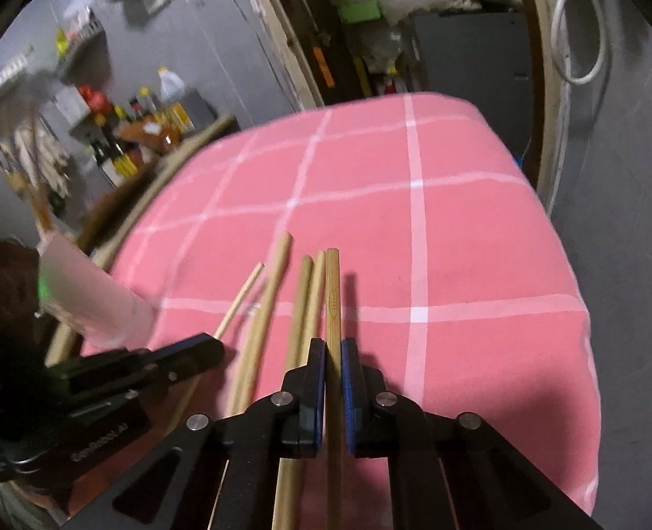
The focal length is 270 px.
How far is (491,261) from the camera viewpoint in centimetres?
14.0

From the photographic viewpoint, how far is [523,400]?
0.292 feet

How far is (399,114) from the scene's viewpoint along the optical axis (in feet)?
0.89

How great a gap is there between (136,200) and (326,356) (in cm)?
59.8

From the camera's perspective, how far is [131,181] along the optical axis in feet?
1.48

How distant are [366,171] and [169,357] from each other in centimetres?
20.6

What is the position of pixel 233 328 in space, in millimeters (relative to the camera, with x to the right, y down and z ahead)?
(-63, 43, 174)

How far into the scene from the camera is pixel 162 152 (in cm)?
65.9

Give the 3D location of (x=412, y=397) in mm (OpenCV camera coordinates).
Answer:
(41, 62, 113)

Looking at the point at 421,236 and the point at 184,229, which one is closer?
the point at 421,236

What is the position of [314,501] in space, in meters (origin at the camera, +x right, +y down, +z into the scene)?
(-0.006, 0.110, 0.091)

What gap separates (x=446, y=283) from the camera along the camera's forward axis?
14.4 cm

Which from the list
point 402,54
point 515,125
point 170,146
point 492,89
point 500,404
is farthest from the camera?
point 402,54

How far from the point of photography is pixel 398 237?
174mm

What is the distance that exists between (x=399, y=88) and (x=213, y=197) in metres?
1.59

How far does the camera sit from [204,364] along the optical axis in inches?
5.64

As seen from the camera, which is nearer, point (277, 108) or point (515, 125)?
point (277, 108)

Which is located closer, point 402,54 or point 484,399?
point 484,399

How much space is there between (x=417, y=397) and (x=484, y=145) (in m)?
0.22

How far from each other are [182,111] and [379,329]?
79.7cm

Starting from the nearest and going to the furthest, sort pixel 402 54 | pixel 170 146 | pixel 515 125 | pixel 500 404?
1. pixel 500 404
2. pixel 170 146
3. pixel 515 125
4. pixel 402 54

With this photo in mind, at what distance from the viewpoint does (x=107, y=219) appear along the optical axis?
1.410ft

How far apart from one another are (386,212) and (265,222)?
0.10m
